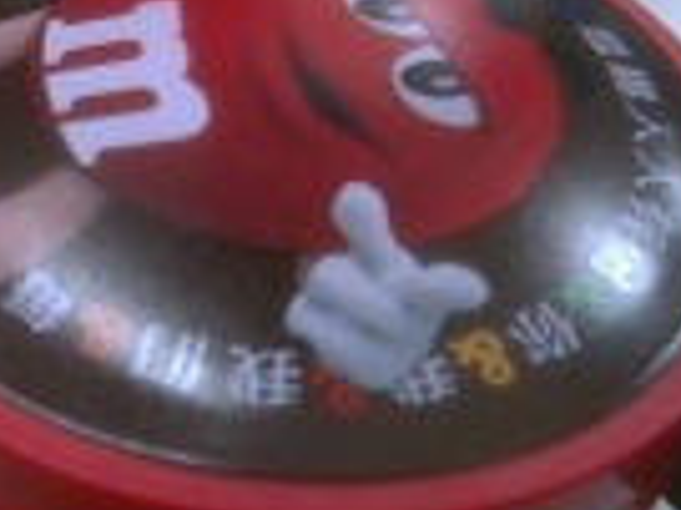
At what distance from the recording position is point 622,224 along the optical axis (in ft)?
0.25

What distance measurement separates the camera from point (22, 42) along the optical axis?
7.6 cm

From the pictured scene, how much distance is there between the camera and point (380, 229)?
7.1cm

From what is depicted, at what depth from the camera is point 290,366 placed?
63 millimetres

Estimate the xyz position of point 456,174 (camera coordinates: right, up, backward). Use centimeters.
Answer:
(0.7, 0.6, -7.6)

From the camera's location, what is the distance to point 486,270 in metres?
0.07

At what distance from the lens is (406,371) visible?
2.56 inches

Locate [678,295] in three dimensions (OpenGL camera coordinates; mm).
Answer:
(20, -2, -74)

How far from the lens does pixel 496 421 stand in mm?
64

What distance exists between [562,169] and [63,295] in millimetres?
36

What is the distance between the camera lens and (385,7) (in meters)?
0.09

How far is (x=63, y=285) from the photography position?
0.06 metres

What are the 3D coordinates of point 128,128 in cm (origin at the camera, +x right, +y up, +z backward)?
(-1.4, 0.8, -7.2)

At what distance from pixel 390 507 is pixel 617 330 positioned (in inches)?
0.78

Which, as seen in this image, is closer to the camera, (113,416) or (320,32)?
(113,416)

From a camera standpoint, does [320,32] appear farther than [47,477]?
Yes

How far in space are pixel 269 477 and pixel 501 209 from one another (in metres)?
0.03

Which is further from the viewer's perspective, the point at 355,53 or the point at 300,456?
the point at 355,53

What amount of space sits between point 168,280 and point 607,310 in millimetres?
27
